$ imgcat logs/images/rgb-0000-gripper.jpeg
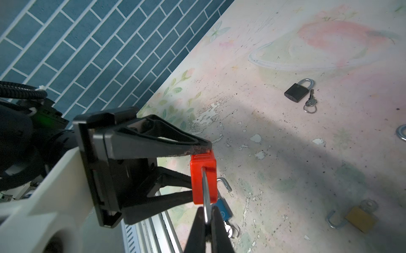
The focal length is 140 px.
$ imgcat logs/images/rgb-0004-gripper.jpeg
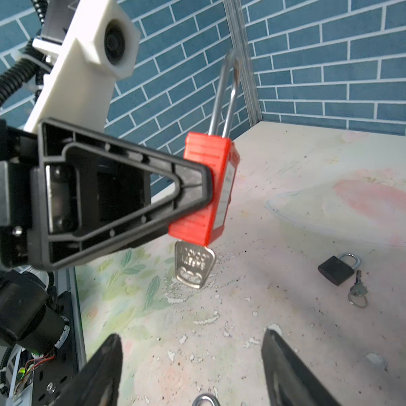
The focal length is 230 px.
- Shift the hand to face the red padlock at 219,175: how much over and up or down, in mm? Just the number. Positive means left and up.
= -15, 56
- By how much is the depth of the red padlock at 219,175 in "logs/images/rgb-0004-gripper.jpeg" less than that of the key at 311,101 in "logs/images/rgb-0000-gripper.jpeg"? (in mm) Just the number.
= 170
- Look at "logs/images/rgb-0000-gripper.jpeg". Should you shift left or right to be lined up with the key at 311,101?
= right
